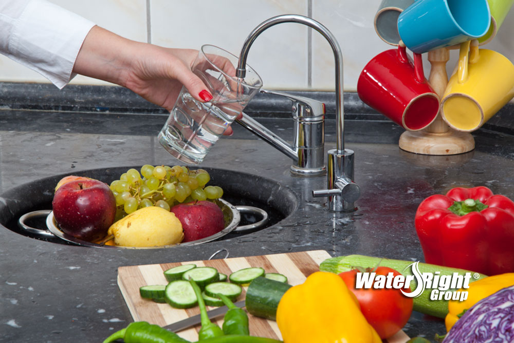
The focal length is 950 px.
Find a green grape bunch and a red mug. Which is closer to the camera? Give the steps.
Green grape bunch: pixel (161, 188), depth ≈ 121.2 cm
Red mug: pixel (399, 89), depth ≈ 134.3 cm
Comparison: 121.2 < 134.3
Answer: green grape bunch
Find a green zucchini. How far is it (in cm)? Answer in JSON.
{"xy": [400, 267], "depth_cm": 92.9}
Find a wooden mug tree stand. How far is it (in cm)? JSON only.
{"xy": [438, 128], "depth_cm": 139.9}
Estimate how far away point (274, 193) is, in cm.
128.8
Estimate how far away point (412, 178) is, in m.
1.29
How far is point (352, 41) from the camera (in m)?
1.60
